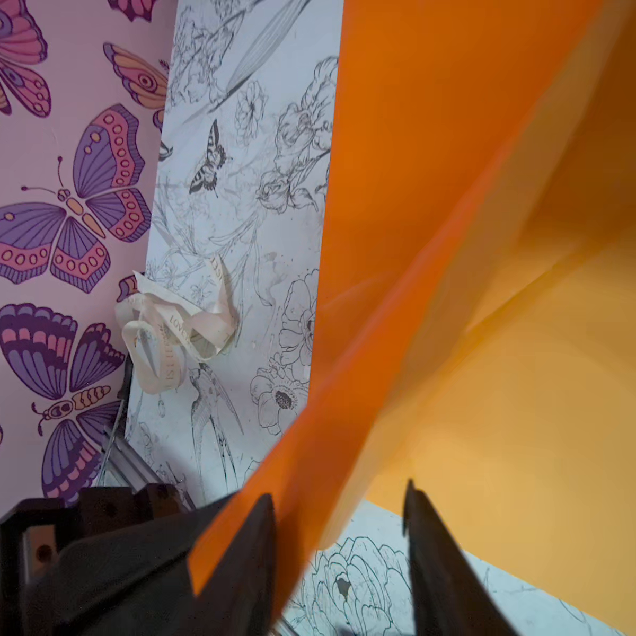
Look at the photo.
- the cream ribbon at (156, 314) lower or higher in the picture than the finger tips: Higher
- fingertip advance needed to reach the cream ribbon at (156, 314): 359 mm
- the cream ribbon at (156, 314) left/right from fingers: Left 237 mm
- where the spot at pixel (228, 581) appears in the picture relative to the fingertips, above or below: Below
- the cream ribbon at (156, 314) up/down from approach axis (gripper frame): Down 130 mm
